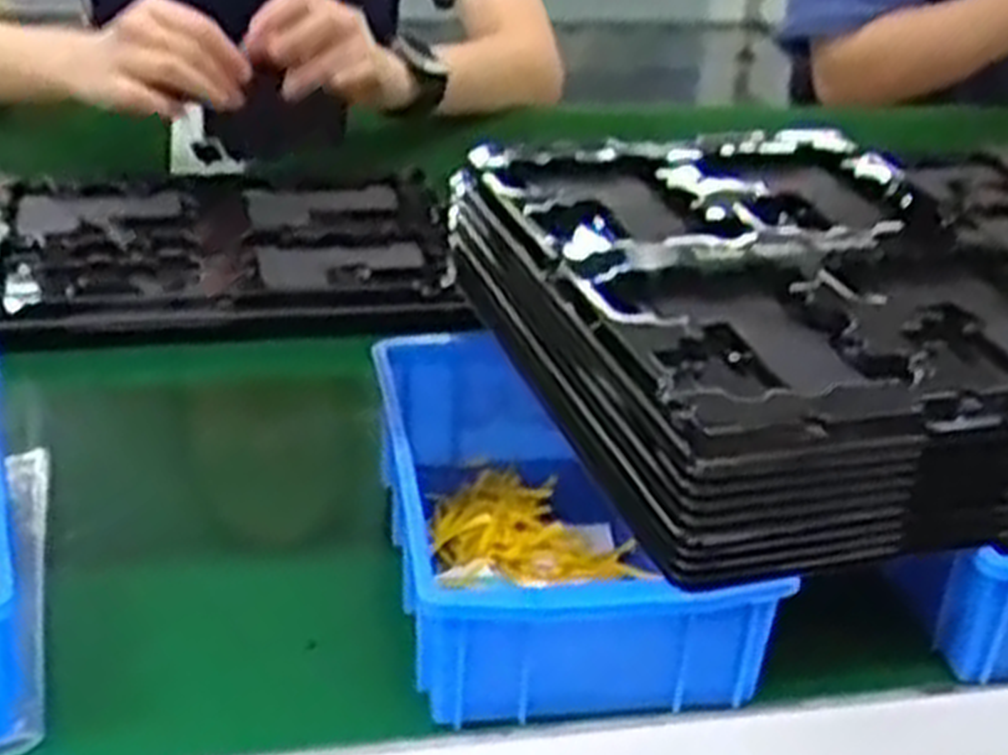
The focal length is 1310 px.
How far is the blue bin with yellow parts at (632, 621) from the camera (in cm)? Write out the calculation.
Opposite edges: (400, 581), (800, 581)
Physical size ≈ 16.1 cm
Apparent size = 800 - 400 = 400 px
Depth = focal length · physical size / apparent size = 1310 · 16.1 / 400 = 52.7 cm
